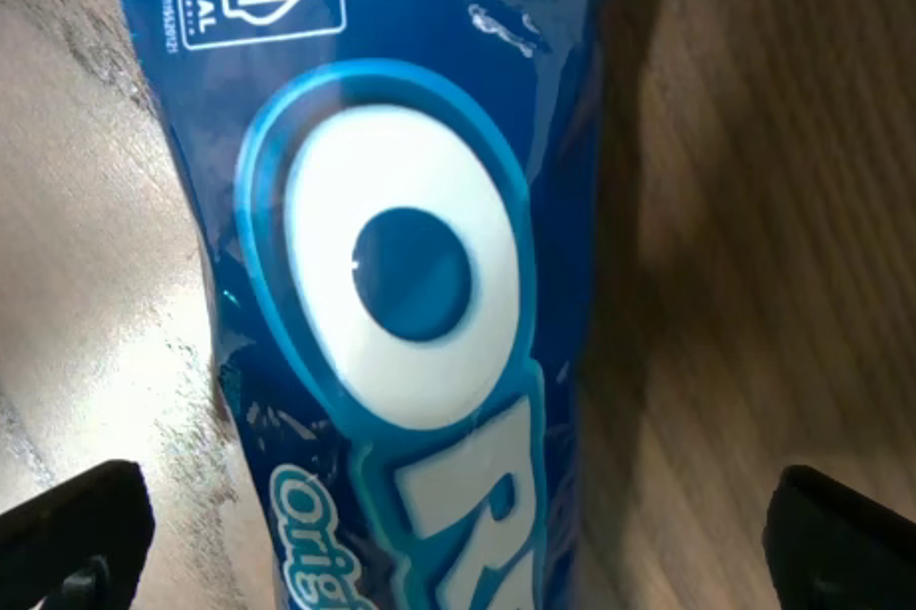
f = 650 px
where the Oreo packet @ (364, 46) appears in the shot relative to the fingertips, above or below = above
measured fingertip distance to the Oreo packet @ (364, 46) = 7 cm
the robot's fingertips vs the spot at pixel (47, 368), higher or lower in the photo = lower
